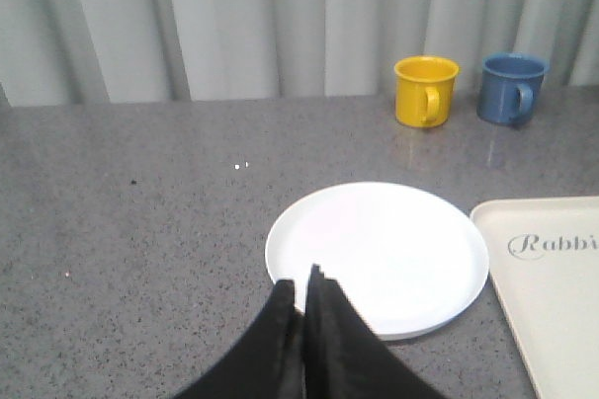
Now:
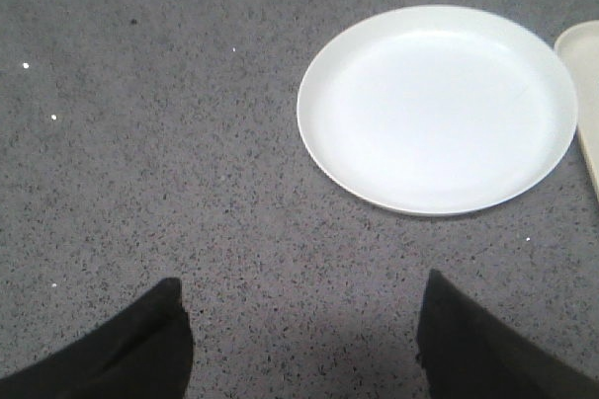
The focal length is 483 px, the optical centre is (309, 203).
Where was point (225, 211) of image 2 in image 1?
[194, 333]
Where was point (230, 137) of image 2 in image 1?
[205, 272]
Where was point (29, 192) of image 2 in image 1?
[12, 312]
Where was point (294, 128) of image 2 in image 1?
[261, 267]
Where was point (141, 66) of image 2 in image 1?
[135, 215]
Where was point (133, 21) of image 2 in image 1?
[133, 181]
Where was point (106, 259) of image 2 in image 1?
[75, 373]
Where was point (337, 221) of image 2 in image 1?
hidden
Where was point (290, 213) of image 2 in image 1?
hidden
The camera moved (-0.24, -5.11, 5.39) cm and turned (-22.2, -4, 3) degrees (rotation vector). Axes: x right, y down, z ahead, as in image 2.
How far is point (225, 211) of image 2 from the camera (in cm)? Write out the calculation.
In image 1: (194, 333)
Lens distortion: small
Without the rotation = (194, 333) rotated by (22.2, 4, -3) degrees = (234, 147)
Disparity in y = 147 - 211 = -64 px
Pixels from centre = 147 - 203 = -56 px
Depth = (focal length * move down - pixels from centre * move ahead) / disparity = (483 * (-5.11) - (-56) * 5.39) / (-64) = (-2468.13 - (-301.84)) / (-64) = -2166.29 / (-64) = 33.8 cm
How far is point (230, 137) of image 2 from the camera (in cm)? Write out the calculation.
In image 1: (205, 272)
Lens distortion: small
Without the rotation = (205, 272) rotated by (22.2, 4, -3) degrees = (237, 87)
Disparity in y = 87 - 137 = -50 px
Pixels from centre = 87 - 203 = -116 px
Depth = (focal length * move down - pixels from centre * move ahead) / disparity = (483 * (-5.11) - (-116) * 5.39) / (-50) = (-2468.13 - (-625.24)) / (-50) = -1842.89 / (-50) = 36.9 cm
